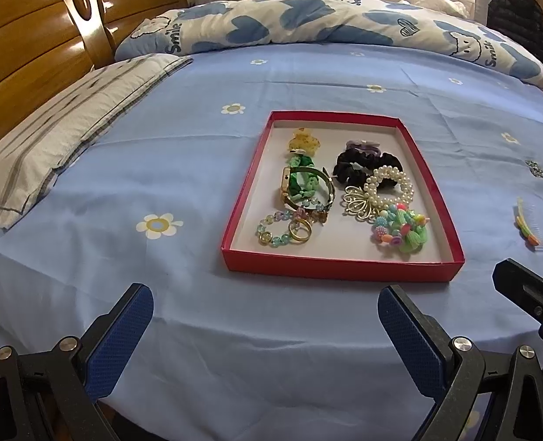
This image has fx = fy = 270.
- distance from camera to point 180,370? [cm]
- around 17.5 cm
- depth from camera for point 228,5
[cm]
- around 83.1 cm
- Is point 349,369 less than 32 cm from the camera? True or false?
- true
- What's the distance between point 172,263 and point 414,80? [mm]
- around 693 mm
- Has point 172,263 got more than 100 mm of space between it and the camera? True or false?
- true
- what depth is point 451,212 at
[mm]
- around 269 mm
